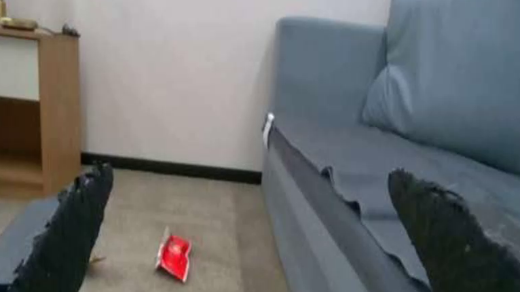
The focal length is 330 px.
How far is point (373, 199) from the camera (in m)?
0.513
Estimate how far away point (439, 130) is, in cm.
99.0
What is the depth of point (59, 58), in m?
1.199
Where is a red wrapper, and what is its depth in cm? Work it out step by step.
Pixel: (174, 251)
Edges: (159, 249), (188, 260)
Span in the image = √((188 - 159)² + (260 - 249)²) = 31 px
Physical span ≈ 9.0 cm
Distance from the camera = focal length · physical span / span in the image = 330 · 9.0 / 31 = 95.8 cm
